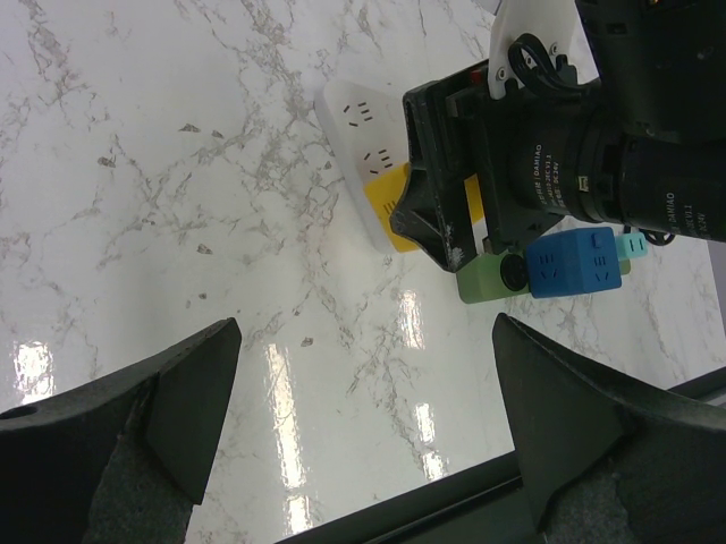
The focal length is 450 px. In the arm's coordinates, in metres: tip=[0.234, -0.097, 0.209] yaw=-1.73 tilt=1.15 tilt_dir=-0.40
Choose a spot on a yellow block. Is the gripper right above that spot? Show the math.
Yellow block: pixel (383, 192)
Where the gripper would land: (237, 349)
Error right in the picture ≈ 0.082 m
Error up in the picture ≈ 0.110 m
Picture right, in the arm's axes = (cos(yaw), sin(yaw)) = (cos(-1.73), sin(-1.73)) = (-0.159, -0.987)
Picture up, in the arm's axes = (-sin(yaw), cos(yaw)) = (0.987, -0.159)
Move = error right × picture right + error up × picture up = 0.082 × (-0.159, -0.987) + 0.110 × (0.987, -0.159) = (0.096, -0.098) m
Goal = tip + move = (0.234, -0.097) + (0.096, -0.098) = (0.330, -0.195) m
Length of the move = √(0.096² + (-0.098)²) = 0.137 m
Lined up (within 0.02 m)? 0.137 ≥ 0.02, so no
